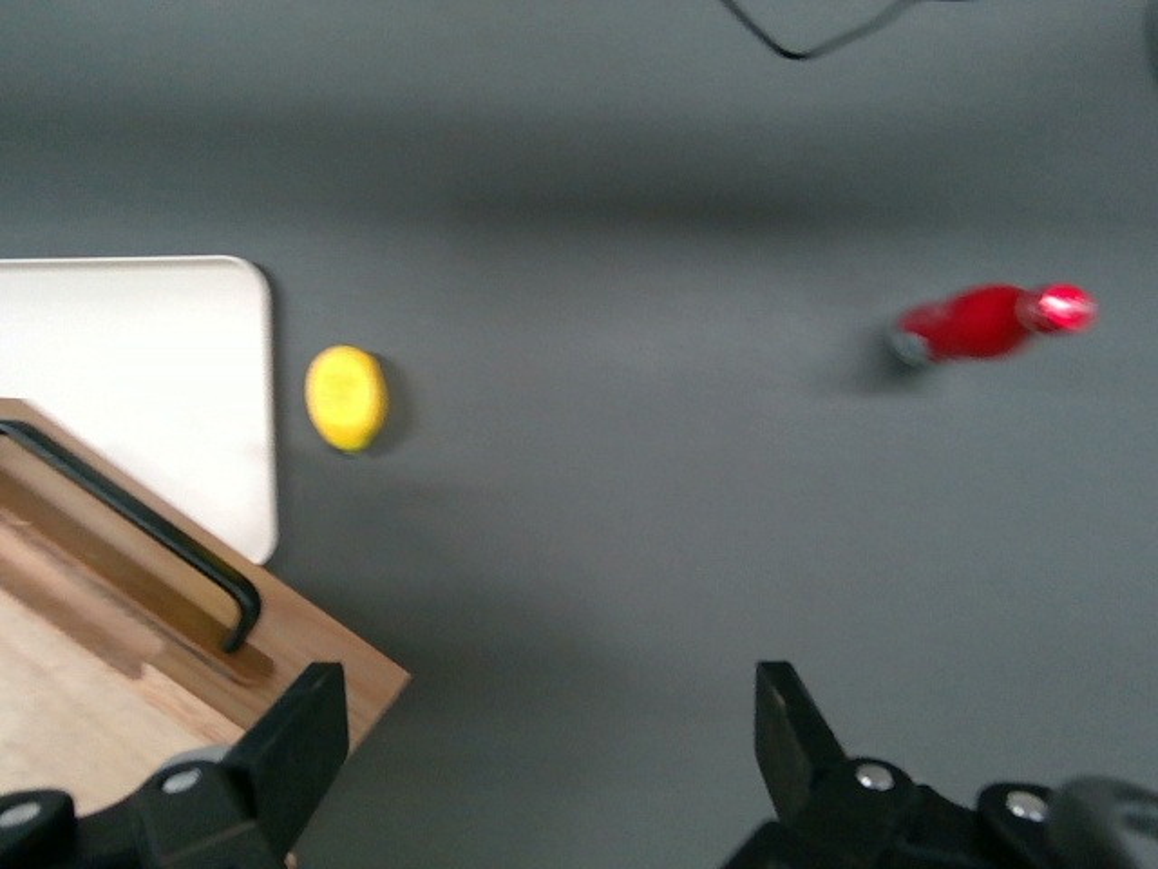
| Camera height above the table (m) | 0.597 |
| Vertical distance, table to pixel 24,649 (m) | 0.323 |
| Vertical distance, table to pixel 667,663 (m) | 0.000 |
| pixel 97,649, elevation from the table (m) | 0.322 |
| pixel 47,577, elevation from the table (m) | 0.312 |
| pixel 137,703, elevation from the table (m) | 0.323 |
